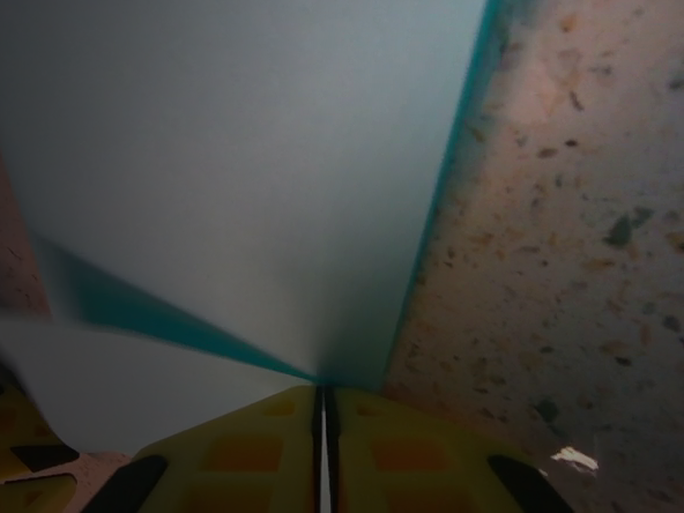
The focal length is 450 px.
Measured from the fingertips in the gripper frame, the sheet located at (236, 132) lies 1 inch to the left, 2 inches up and 0 inches forward.
